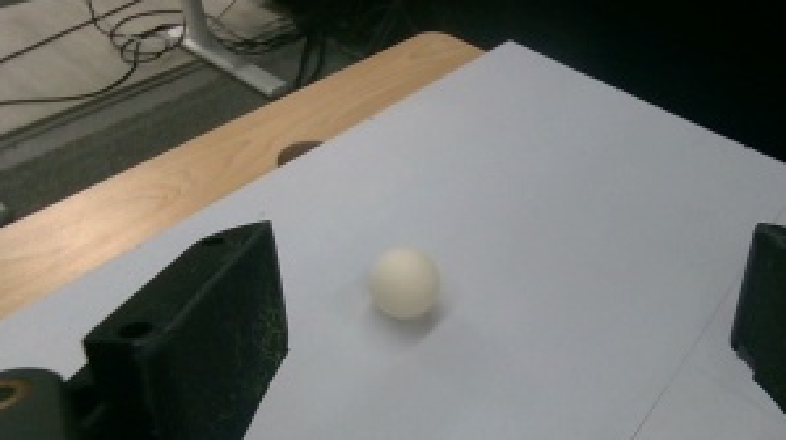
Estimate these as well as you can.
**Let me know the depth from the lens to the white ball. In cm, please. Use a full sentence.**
The distance from the camera to the white ball is 30.5 centimetres.

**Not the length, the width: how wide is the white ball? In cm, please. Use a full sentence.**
Width-wise, the white ball comes in at 3.7 centimetres.

